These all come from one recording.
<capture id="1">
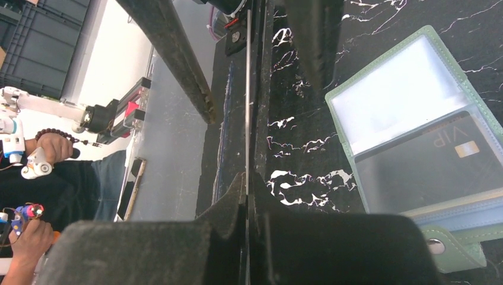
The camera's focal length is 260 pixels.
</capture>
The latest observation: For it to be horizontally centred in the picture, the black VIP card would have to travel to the left.
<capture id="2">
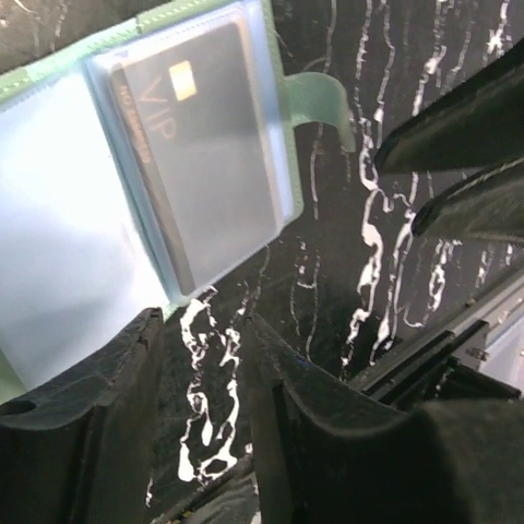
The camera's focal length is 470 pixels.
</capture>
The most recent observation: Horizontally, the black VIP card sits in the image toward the left.
